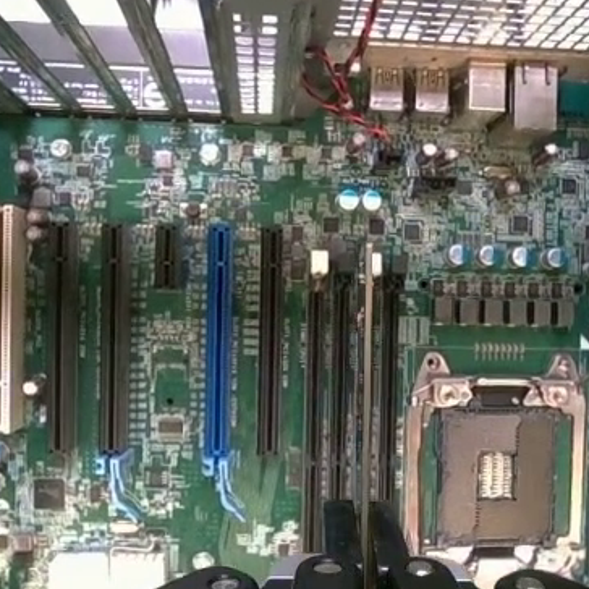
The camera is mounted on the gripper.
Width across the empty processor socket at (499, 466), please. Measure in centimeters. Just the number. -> 7.8
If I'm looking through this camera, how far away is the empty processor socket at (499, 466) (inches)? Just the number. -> 10.5
